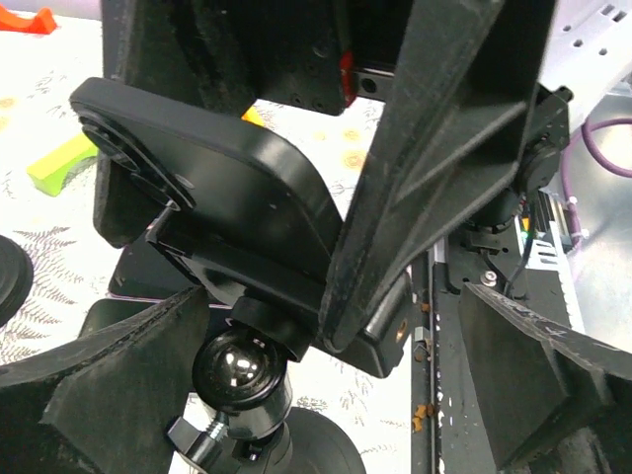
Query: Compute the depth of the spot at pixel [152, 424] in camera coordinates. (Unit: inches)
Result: 4.0
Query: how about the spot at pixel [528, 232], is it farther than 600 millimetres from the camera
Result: No
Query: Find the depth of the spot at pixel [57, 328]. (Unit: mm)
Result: 349
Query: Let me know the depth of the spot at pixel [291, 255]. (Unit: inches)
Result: 4.1
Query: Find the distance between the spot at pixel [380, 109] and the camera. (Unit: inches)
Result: 21.0
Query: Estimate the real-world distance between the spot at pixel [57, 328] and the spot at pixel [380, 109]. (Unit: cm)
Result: 41.3
